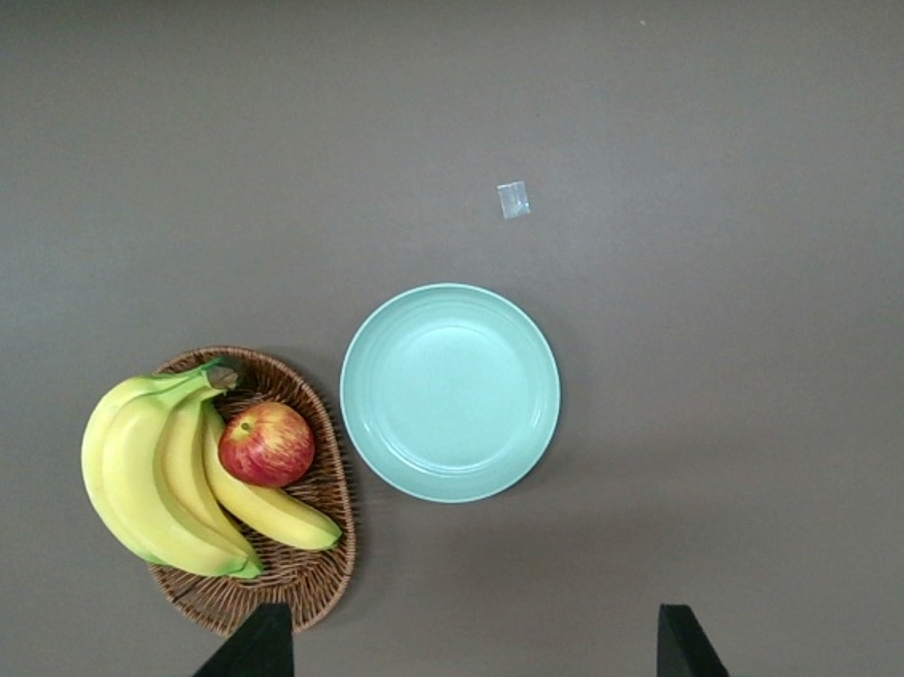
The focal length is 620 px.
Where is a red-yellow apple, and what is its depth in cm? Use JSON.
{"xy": [267, 444], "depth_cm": 51.8}
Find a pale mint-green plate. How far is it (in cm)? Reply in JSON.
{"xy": [449, 376], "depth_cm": 56.8}
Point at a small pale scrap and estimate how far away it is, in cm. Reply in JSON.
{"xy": [513, 193], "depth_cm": 55.3}
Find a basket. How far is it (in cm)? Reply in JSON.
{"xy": [307, 580], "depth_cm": 59.1}
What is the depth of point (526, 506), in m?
0.583
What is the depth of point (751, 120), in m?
0.534
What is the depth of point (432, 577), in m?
0.596
